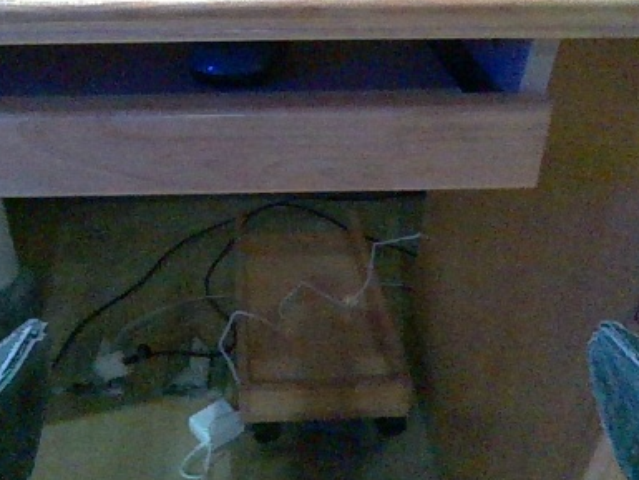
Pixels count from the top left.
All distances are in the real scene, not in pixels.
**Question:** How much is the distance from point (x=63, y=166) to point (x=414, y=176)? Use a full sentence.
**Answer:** The actual distance between point (x=63, y=166) and point (x=414, y=176) is close to 18.1 centimetres.

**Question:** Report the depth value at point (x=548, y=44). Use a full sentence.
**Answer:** Point (x=548, y=44) has a depth from the camera of 32.8 centimetres.

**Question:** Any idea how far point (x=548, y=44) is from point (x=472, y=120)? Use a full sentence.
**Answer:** Point (x=548, y=44) and point (x=472, y=120) are 5.2 centimetres apart.

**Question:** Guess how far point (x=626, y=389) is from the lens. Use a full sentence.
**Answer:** The camera sees point (x=626, y=389) at a depth of 9.8 centimetres.

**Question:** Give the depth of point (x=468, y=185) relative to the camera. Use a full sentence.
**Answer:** The range from the camera to point (x=468, y=185) is 35.4 centimetres.

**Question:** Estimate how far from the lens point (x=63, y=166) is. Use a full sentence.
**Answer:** Point (x=63, y=166) is at a depth of 32.8 centimetres.

